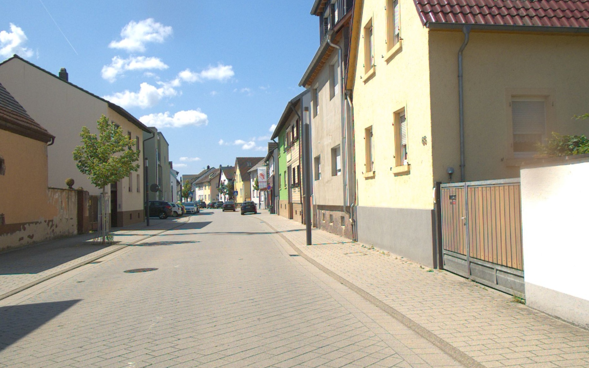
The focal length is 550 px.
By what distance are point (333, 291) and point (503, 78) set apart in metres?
5.98

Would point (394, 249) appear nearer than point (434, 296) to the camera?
No

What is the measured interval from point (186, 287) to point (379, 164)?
7.49m

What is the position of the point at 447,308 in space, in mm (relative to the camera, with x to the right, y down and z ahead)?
(2044, 1584, 7278)

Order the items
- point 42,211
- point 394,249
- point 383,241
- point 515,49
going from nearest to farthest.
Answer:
point 515,49 < point 394,249 < point 383,241 < point 42,211

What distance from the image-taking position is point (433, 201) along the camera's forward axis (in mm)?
11389

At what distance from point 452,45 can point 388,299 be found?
5836 millimetres

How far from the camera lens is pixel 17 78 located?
32760mm

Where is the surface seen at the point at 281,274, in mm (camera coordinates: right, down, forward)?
(-268, 1808, 11469)

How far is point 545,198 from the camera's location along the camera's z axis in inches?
266

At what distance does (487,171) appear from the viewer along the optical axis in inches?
453

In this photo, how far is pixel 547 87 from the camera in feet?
38.8

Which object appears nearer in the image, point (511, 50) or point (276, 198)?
point (511, 50)

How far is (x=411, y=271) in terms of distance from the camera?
1113 cm

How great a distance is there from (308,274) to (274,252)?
5461 mm

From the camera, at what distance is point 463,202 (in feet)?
32.8

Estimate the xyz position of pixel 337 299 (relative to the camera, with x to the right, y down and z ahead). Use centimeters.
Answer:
(66, 170, 842)

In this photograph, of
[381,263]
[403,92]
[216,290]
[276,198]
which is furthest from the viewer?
[276,198]

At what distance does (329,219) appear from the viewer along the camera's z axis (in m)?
24.1

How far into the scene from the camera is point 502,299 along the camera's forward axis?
7696 mm

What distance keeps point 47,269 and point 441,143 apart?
10.1 meters

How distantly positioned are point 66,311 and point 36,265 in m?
7.30

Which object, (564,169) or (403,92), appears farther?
(403,92)
